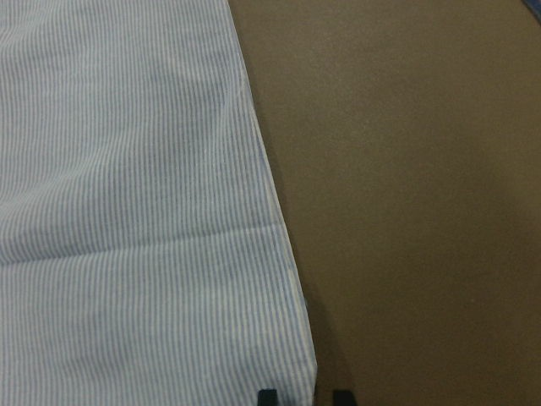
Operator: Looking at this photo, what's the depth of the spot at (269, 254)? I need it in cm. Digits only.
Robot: 17.7
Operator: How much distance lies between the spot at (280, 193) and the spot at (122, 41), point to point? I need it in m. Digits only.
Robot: 0.142
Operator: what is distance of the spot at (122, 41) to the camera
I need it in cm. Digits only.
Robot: 23.7
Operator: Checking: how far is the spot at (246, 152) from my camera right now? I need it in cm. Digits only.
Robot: 19.5
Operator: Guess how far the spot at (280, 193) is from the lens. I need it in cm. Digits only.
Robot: 18.9
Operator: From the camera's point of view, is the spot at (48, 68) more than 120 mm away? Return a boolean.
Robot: true
